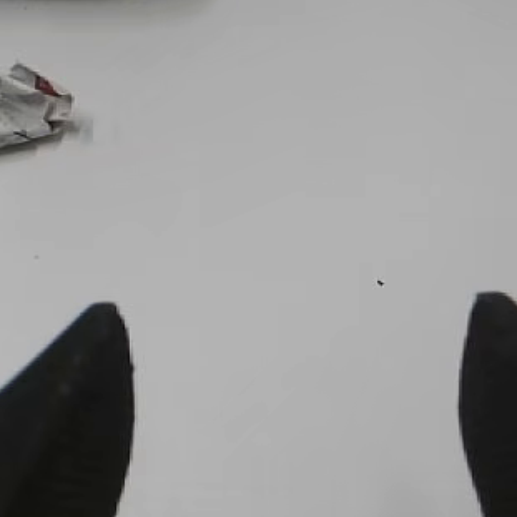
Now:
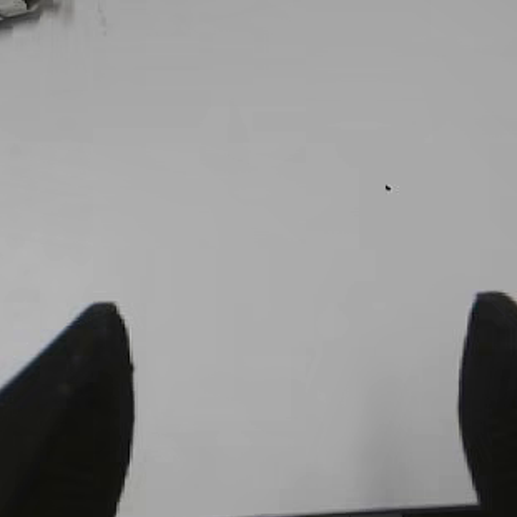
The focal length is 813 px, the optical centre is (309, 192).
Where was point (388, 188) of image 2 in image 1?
[380, 284]
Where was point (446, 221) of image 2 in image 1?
[439, 314]
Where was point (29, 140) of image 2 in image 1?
[49, 246]
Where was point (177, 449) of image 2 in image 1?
out of view
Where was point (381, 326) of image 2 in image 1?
[381, 413]
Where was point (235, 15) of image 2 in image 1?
[239, 134]
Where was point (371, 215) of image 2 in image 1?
[369, 309]
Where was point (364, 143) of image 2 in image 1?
[361, 244]
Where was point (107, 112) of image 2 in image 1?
[122, 220]
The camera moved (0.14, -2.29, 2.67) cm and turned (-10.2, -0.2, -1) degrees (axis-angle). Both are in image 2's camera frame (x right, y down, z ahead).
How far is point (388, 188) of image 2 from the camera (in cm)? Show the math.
In image 1: (380, 284)
Lens distortion: small
With the camera's turn undone = (380, 284) rotated by (10.2, 0.2, 1) degrees = (382, 140)
Disparity in y = 140 - 188 = -48 px
Pixels from centre = 140 - 192 = -52 px
Depth = (focal length * move down - pixels from centre * move ahead) / disparity = (813 * (-2.29) - (-52) * 2.67) / (-48) = (-1861.77 - (-138.84)) / (-48) = -1722.93 / (-48) = 35.9 cm
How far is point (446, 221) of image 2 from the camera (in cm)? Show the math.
In image 1: (439, 314)
Lens distortion: small
With the camera's turn undone = (439, 314) rotated by (10.2, 0.2, 1) degrees = (440, 171)
Disparity in y = 171 - 221 = -50 px
Pixels from centre = 171 - 192 = -21 px
Depth = (focal length * move down - pixels from centre * move ahead) / disparity = (813 * (-2.29) - (-21) * 2.67) / (-50) = (-1861.77 - (-56.07)) / (-50) = -1805.7 / (-50) = 36.1 cm
